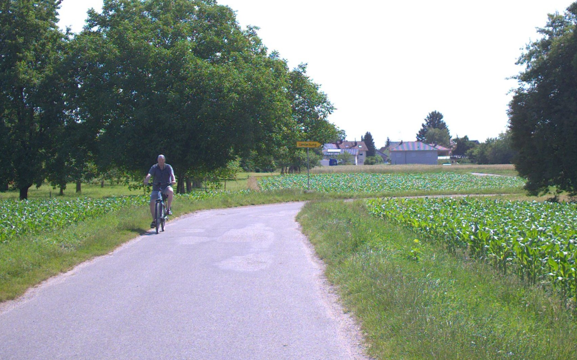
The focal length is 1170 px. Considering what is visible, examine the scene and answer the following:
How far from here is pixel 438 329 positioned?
8912 millimetres

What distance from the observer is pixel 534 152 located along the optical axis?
182ft

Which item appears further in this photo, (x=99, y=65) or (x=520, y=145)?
(x=99, y=65)

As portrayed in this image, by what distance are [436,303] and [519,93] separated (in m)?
48.4

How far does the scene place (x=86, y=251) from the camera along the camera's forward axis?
818 inches

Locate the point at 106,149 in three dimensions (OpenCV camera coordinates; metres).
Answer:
(-10.60, -1.74, 68.09)

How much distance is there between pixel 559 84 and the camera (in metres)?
53.6

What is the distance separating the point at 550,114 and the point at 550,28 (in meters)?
6.23

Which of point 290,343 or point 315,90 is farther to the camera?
point 315,90

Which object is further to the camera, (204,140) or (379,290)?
(204,140)

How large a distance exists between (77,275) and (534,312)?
7461mm

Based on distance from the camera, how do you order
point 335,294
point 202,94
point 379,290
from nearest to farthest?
point 379,290, point 335,294, point 202,94

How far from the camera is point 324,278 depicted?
52.3 feet

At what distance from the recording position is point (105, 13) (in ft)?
234

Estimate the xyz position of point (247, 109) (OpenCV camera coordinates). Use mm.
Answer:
(-2291, -3857, 64172)

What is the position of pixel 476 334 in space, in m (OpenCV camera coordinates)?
(1.35, 1.10, 8.37)

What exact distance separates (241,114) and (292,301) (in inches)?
2013

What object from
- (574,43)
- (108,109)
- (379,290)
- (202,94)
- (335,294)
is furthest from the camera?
(108,109)

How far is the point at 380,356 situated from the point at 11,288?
6327 mm

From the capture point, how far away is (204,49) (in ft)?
226

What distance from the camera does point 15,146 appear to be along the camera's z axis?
6773 centimetres

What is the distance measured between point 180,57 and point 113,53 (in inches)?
148

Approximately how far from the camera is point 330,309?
1246cm
